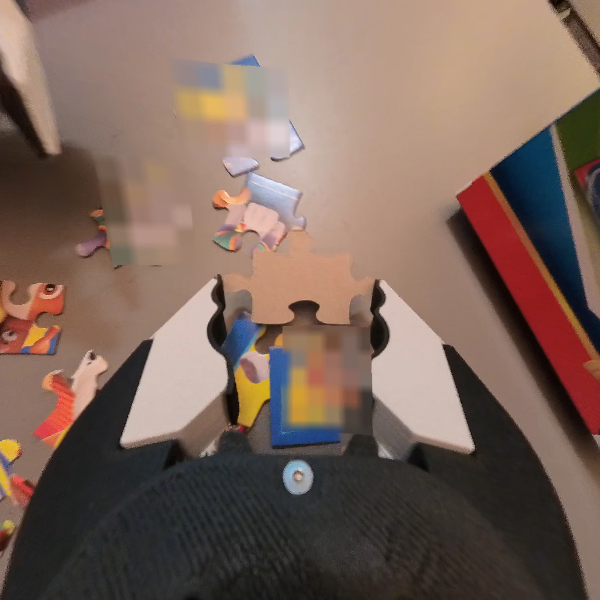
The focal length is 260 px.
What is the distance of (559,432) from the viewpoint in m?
0.162

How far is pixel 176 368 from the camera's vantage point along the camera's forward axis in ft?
0.254

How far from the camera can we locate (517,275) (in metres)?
0.156

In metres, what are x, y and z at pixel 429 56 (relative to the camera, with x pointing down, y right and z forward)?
(-0.195, 0.104, 0.205)

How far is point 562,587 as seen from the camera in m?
0.041

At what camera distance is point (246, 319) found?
0.551 feet

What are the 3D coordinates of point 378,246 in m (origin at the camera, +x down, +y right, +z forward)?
(-0.038, 0.056, 0.180)

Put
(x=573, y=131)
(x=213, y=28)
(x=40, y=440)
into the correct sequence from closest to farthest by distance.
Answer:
1. (x=573, y=131)
2. (x=40, y=440)
3. (x=213, y=28)

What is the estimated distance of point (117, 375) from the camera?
75 millimetres

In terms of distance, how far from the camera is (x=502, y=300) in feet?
0.574

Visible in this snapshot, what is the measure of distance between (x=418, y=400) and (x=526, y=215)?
14.1 cm

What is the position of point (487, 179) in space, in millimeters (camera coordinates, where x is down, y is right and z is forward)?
(-71, 112, 152)

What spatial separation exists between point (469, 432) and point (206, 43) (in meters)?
0.297

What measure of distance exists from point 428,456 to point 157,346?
0.274 feet

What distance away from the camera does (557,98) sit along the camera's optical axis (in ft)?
0.658

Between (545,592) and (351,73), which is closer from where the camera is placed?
(545,592)

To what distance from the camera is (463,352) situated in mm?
169

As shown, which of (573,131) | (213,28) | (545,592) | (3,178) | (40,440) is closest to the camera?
(545,592)

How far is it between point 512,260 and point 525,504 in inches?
5.90

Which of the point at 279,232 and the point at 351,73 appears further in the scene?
the point at 351,73

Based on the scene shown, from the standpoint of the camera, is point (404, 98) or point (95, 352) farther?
point (404, 98)

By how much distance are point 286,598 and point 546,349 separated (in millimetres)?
192

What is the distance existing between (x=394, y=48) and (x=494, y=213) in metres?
0.164
